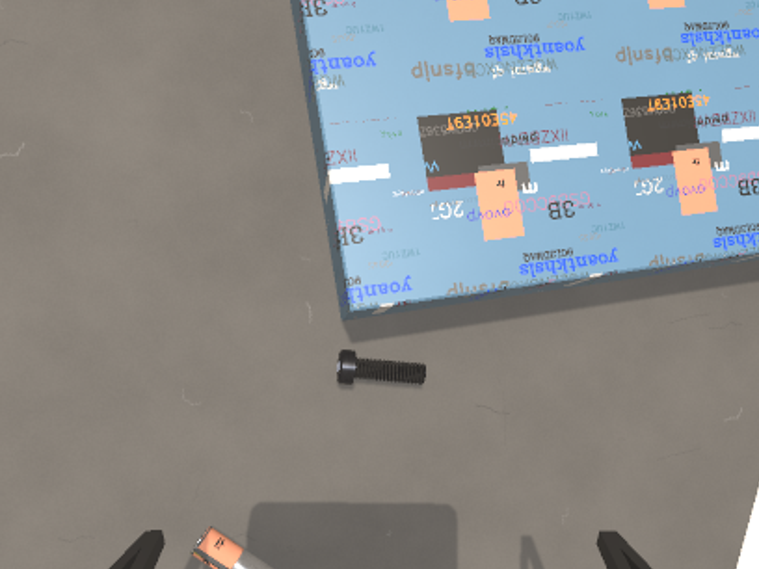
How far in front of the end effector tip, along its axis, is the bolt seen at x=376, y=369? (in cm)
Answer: Around 7.1 cm.
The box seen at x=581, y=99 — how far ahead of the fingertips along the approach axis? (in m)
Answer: Around 0.103 m.
